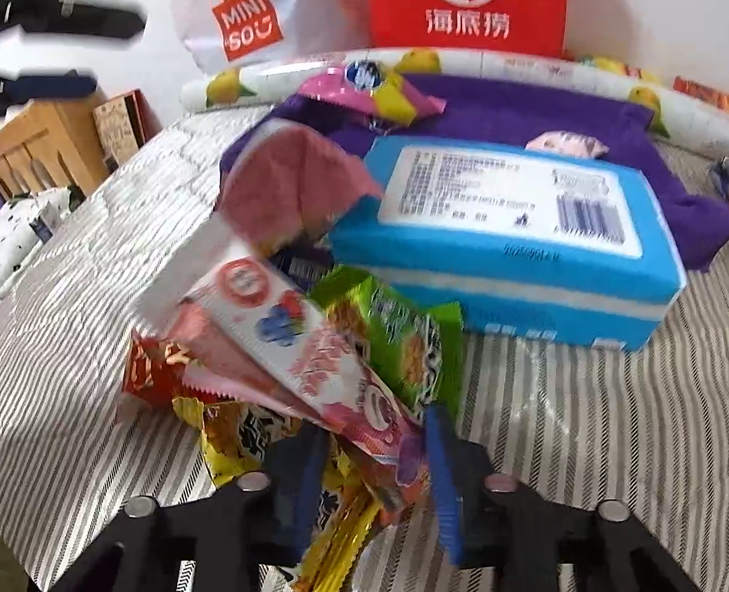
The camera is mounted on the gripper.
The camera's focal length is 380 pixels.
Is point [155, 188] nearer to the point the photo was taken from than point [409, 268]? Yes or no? No.
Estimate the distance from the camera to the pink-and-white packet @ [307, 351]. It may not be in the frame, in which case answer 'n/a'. Approximately 3.4 inches.
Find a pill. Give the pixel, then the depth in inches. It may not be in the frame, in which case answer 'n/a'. n/a
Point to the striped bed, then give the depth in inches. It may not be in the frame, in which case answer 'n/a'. [649, 450], 4.9 inches
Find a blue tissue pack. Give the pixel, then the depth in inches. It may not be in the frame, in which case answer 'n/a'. [505, 239], 5.5 inches
